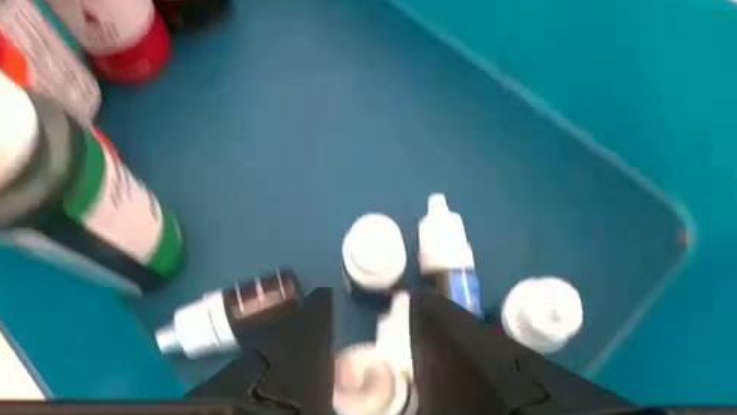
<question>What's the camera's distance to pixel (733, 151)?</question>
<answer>15.5 centimetres.</answer>
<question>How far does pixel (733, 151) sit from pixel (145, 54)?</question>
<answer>20.8 centimetres.</answer>
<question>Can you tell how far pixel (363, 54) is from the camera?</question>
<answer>20.8 centimetres.</answer>
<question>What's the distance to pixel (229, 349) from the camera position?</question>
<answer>15.7 centimetres.</answer>
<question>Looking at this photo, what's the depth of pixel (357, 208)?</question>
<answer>18.2 centimetres.</answer>
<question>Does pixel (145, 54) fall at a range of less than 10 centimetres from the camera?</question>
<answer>No.</answer>
